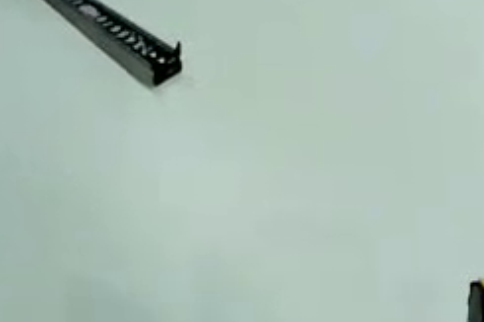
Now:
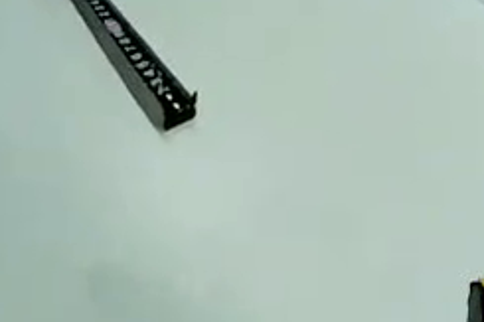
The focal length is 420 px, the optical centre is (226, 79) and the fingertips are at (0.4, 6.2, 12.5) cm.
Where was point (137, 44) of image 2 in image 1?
[114, 19]
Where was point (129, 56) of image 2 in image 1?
[109, 30]
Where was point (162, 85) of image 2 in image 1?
[145, 47]
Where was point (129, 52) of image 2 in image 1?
[108, 27]
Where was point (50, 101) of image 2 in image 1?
[36, 83]
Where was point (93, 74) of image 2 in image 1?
[73, 53]
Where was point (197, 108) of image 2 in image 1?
[182, 60]
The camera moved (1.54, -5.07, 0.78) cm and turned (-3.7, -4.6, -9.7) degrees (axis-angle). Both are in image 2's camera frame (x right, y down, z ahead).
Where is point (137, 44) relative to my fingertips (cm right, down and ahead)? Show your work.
Match in image 1: (114, 19)
Lens distortion: small
Without the rotation = (114, 19) rotated by (3.7, 4.6, 9.7) degrees = (162, -23)
Parallax in y = -23 - 44 = -67 px
Pixels from centre = -23 - 79 = -102 px
Depth = (focal length * move down - pixels from centre * move ahead) / parallax = (420 * (-5.07) - (-102) * 0.78) / (-67) = (-2129.4 - (-79.56)) / (-67) = -2049.84 / (-67) = 30.6 cm
Right of the camera = (x - centre x) * depth / focal length = (137 - 226) * 30.6 / 420 = -6.5 cm
Down from the camera = (y - centre y) * depth / focal length = (44 - 79) * 30.6 / 420 = -2.5 cm
From the fingertips = (right, down, depth) - fingertips = (-6.5, -2.5, 30.6) - (0.4, 6.2, 12.5) = (-6.9, -8.7, 18.1) cm
Is that point where the fingertips would close? no
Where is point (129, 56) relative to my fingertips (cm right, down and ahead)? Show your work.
Match in image 1: (109, 30)
Lens distortion: small
Without the rotation = (109, 30) rotated by (3.7, 4.6, 9.7) degrees = (155, -13)
Parallax in y = -13 - 56 = -69 px
Pixels from centre = -13 - 79 = -92 px
Depth = (focal length * move down - pixels from centre * move ahead) / parallax = (420 * (-5.07) - (-92) * 0.78) / (-69) = (-2129.4 - (-71.76)) / (-69) = -2057.64 / (-69) = 29.8 cm
Right of the camera = (x - centre x) * depth / focal length = (129 - 226) * 29.8 / 420 = -6.9 cm
Down from the camera = (y - centre y) * depth / focal length = (56 - 79) * 29.8 / 420 = -1.6 cm
From the fingertips = (right, down, depth) - fingertips = (-6.9, -1.6, 29.8) - (0.4, 6.2, 12.5) = (-7.3, -7.8, 17.3) cm
Is that point where the fingertips would close? no
